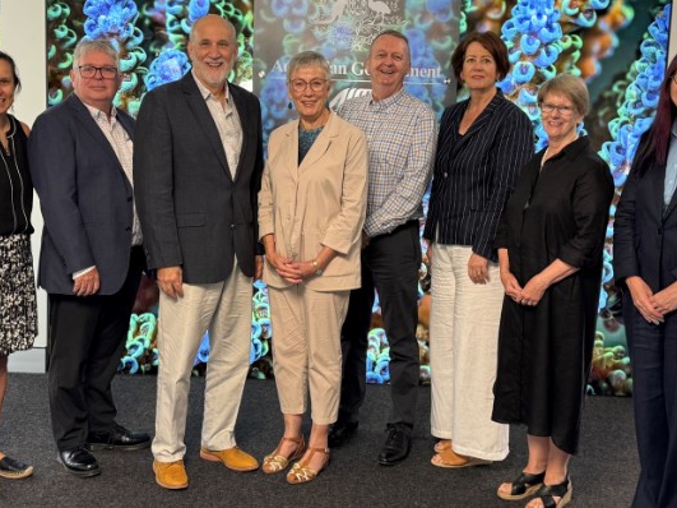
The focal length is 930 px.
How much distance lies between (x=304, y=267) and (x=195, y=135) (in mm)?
663

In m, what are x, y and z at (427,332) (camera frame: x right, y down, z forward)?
(0.52, 0.46, 5.39)

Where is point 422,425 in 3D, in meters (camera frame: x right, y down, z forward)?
(0.42, 0.85, 4.60)

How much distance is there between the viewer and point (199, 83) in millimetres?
3630

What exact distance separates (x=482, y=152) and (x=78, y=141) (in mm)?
1603

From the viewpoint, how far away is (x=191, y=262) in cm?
359

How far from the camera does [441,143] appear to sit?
13.0 feet

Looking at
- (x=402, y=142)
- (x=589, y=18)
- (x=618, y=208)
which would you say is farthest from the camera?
(x=589, y=18)

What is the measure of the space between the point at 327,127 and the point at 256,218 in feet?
1.57

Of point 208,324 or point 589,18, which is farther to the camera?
point 589,18

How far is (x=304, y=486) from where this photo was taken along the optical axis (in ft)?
12.2

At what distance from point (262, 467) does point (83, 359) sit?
0.87m

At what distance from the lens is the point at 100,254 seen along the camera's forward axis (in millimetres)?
3695

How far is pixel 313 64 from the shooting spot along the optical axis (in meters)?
3.63

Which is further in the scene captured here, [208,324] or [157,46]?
[157,46]

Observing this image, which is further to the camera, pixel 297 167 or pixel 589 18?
pixel 589 18

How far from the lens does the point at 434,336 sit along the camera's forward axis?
4.04 meters

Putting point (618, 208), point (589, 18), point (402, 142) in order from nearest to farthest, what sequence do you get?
1. point (618, 208)
2. point (402, 142)
3. point (589, 18)

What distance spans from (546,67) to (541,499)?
2.55 metres

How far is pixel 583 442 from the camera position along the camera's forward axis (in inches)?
175

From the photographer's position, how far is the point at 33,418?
4.53 meters

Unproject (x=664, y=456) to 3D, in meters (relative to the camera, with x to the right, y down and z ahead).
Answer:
(1.13, 0.70, 3.20)

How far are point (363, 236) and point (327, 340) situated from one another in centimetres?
48
